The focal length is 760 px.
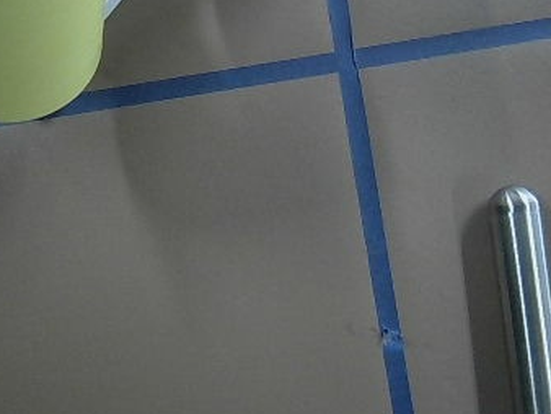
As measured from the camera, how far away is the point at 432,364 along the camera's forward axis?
363mm

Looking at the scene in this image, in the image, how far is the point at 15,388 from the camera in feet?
1.182

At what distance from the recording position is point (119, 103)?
0.357 metres

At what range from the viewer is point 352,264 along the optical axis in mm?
361

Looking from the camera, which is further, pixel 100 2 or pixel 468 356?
pixel 468 356

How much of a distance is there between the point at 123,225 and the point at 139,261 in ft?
0.061

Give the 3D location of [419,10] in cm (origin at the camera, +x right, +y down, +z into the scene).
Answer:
(6.8, -9.3, 35.8)

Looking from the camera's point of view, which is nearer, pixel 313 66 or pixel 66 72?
pixel 66 72

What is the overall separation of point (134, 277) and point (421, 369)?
143mm

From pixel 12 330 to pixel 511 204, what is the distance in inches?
9.42

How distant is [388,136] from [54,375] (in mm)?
195

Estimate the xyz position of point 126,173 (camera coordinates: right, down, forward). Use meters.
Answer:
(-0.071, -0.016, 0.358)

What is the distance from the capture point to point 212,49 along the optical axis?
1.172ft

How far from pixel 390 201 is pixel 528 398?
10.9 cm

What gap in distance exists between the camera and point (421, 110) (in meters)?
0.359

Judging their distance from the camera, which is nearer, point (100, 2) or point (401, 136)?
point (100, 2)

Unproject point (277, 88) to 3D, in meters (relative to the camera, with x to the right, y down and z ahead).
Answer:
(0.001, -0.056, 0.358)

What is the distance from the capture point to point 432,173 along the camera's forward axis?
14.20 inches

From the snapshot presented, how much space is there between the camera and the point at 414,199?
361 millimetres

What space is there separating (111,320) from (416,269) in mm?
146

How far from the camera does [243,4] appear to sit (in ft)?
1.170
